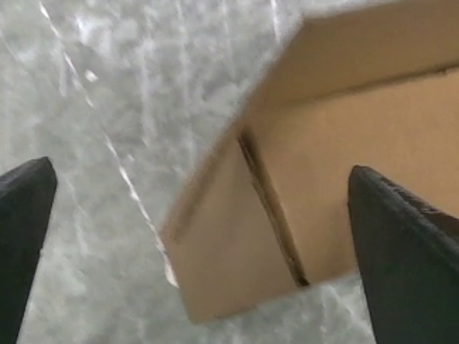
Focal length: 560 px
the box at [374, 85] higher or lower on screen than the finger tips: Higher.
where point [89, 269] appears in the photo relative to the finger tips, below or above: Below.
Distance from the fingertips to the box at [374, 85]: 88 millimetres.
